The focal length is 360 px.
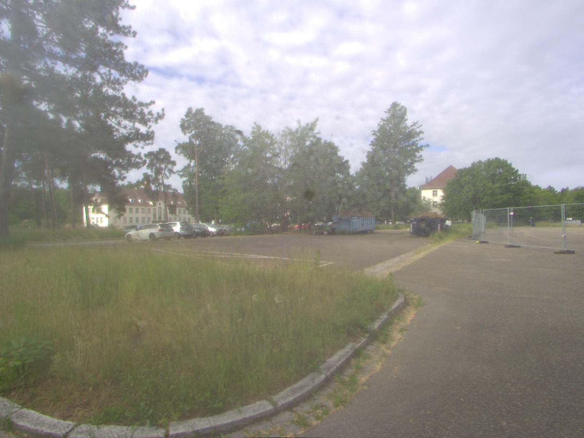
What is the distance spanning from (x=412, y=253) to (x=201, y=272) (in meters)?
13.4

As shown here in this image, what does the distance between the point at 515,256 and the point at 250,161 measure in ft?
82.4

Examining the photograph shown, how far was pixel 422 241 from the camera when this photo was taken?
26.0 meters

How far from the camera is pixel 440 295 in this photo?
7420 millimetres

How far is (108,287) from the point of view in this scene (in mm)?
6167

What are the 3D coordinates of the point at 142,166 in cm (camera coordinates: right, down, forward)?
(-950, -317, 2249)

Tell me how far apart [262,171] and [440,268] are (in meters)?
27.3

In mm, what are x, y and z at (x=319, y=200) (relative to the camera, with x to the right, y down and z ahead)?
(2673, -1757, 35221)

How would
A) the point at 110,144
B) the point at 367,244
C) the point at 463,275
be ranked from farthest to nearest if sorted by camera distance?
1. the point at 367,244
2. the point at 110,144
3. the point at 463,275

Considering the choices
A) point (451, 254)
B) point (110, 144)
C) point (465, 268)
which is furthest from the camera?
point (110, 144)

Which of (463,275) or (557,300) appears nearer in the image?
(557,300)

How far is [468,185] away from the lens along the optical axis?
6987cm

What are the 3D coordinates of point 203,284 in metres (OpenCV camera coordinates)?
(-1.48, 1.06, 5.91)

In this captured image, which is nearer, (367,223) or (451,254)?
(451,254)

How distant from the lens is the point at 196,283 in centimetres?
603

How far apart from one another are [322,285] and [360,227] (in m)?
27.9

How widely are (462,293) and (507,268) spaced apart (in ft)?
16.2

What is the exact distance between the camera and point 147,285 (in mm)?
5758

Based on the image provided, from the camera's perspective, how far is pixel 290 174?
3258 centimetres

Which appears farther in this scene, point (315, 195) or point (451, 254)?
point (315, 195)

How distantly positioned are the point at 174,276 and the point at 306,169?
28.5 meters

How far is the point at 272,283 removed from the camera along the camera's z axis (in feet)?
19.4

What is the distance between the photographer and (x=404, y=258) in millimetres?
15178
